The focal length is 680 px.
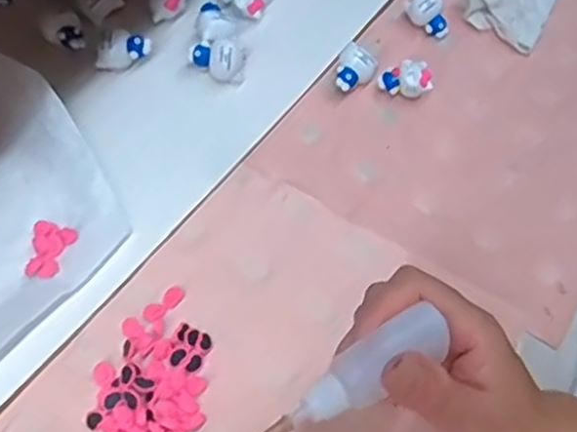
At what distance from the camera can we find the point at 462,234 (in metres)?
0.41

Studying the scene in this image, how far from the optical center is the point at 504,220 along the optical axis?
0.42 meters

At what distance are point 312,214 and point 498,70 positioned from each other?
186mm

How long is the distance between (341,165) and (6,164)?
0.644 ft

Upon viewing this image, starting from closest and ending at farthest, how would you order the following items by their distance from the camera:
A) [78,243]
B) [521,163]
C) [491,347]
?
[491,347] → [78,243] → [521,163]

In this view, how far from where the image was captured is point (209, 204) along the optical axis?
41.8 cm

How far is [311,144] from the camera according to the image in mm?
443

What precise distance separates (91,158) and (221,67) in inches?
3.94

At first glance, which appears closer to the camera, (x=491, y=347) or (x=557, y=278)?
(x=491, y=347)

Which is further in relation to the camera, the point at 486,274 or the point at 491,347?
the point at 486,274

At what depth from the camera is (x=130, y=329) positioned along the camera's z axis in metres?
0.38

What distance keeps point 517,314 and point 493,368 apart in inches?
4.35

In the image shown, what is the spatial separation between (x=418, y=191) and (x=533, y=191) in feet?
0.25

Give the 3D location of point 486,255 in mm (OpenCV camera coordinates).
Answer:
(122, 24, 407)

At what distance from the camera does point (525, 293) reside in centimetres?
39.5

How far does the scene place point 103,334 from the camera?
376mm

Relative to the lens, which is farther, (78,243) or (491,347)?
(78,243)

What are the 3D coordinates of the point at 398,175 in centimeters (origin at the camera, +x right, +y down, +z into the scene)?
(7.1, -2.6, 43.4)

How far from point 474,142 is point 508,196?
4.6cm

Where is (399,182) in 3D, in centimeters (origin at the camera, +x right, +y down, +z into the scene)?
(7.1, -2.1, 43.0)

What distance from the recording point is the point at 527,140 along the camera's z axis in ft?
1.49

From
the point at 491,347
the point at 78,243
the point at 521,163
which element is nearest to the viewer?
the point at 491,347

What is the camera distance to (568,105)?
46.6 cm
